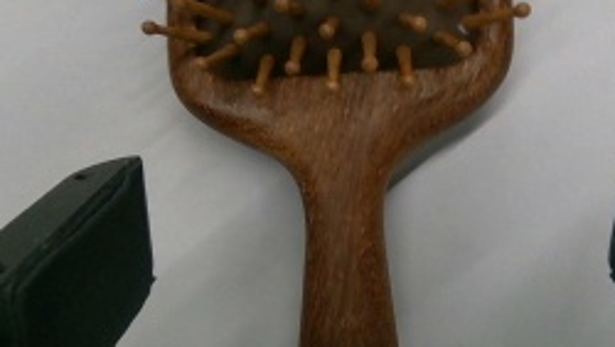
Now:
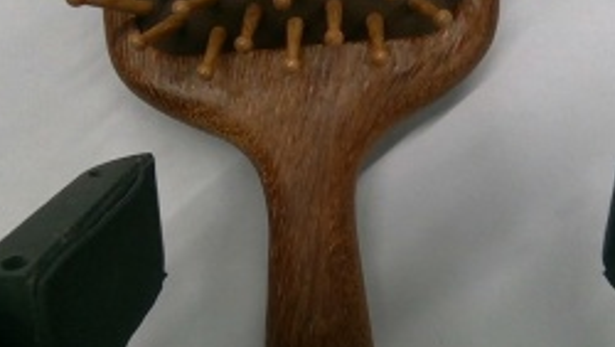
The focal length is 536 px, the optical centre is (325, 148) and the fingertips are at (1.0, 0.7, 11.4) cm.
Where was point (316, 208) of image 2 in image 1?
[349, 215]
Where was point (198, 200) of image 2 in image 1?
[242, 212]
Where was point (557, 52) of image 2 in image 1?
[567, 85]
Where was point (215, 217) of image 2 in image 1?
[257, 227]
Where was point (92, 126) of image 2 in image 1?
[147, 144]
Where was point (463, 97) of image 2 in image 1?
[482, 123]
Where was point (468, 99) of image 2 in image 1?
[487, 125]
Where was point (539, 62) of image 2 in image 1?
[552, 94]
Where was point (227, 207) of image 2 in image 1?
[268, 219]
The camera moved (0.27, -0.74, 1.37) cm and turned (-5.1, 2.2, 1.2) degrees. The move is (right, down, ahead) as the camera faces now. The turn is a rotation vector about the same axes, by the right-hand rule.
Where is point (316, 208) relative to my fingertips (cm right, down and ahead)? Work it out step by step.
In image 1: (349, 215)
Lens distortion: small
Without the rotation = (349, 215) rotated by (5.1, -2.2, -1.2) degrees = (329, 167)
Parallax in y = 167 − 208 = -41 px
Pixels from centre = 167 − 148 = 19 px
Depth = (focal length × move down − pixels from centre × move ahead) / parallax = (536 × (-0.74) − 19 × 1.37) / (-41) = (-396.64 − 26.03) / (-41) = -422.67 / (-41) = 10.3 cm
Right of the camera = (x − centre x) × depth / focal length = (316 − 325) × 10.3 / 536 = -0.2 cm
Down from the camera = (y − centre y) × depth / focal length = (208 − 148) × 10.3 / 536 = 1.2 cm
Offset = (right, down, depth) − fingertips = (-0.2, 1.2, 10.3) − (1.0, 0.7, 11.4) = (-1.2, 0.5, -1.1) cm
Would closing now pinch that exact spot? yes
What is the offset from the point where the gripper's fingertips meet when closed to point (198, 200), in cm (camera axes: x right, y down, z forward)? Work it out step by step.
In image 1: (242, 212)
Lens distortion: small
Without the rotation = (242, 212) rotated by (5.1, -2.2, -1.2) degrees = (222, 166)
Parallax in y = 166 − 200 = -34 px
Pixels from centre = 166 − 148 = 18 px
Depth = (focal length × move down − pixels from centre × move ahead) / parallax = (536 × (-0.74) − 18 × 1.37) / (-34) = (-396.64 − 24.66) / (-34) = -421.3 / (-34) = 12.4 cm
Right of the camera = (x − centre x) × depth / focal length = (198 − 325) × 12.4 / 536 = -2.9 cm
Down from the camera = (y − centre y) × depth / focal length = (200 − 148) × 12.4 / 536 = 1.2 cm
Offset = (right, down, depth) − fingertips = (-2.9, 1.2, 12.4) − (1.0, 0.7, 11.4) = (-3.9, 0.5, 1.0) cm
Would closing now pinch that exact spot? maybe
